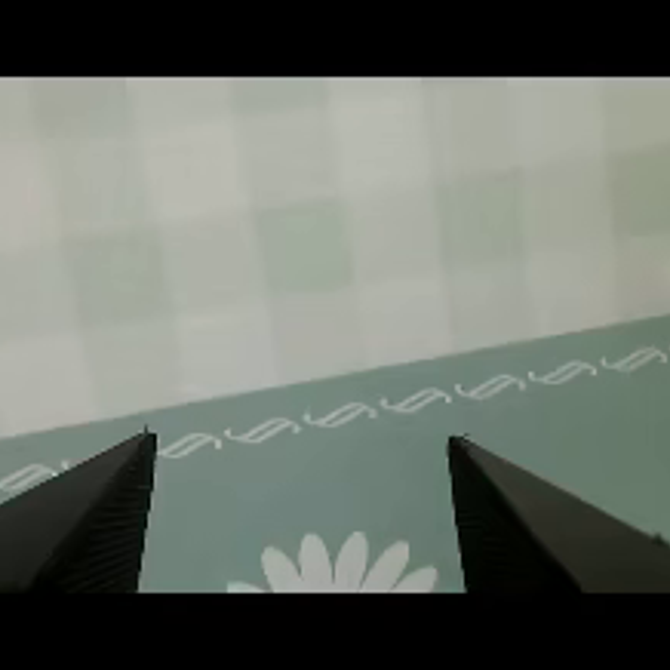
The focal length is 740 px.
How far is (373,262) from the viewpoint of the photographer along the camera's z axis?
32.4cm

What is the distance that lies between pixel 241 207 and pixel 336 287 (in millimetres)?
53

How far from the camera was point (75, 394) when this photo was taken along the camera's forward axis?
30.9cm

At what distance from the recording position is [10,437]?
0.31m

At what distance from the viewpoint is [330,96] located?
30.9cm

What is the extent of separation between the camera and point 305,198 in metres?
0.31

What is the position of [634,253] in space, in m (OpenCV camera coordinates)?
(0.137, -0.037, 0.344)

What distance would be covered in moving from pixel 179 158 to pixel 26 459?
5.61 inches

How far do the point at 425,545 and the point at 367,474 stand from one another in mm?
46

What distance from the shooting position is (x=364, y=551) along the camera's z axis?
341 mm

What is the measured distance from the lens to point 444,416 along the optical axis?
0.34m

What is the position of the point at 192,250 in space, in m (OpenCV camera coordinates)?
(-0.060, -0.036, 0.310)

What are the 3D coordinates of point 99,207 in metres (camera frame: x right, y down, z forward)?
(-0.096, -0.052, 0.301)

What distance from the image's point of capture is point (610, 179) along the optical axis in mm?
336

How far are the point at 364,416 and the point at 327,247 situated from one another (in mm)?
78

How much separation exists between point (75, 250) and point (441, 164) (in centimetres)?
15.9

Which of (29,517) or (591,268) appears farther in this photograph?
(591,268)

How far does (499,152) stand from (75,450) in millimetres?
224

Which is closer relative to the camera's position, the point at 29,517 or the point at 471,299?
the point at 29,517

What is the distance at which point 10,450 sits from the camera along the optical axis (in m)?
0.31
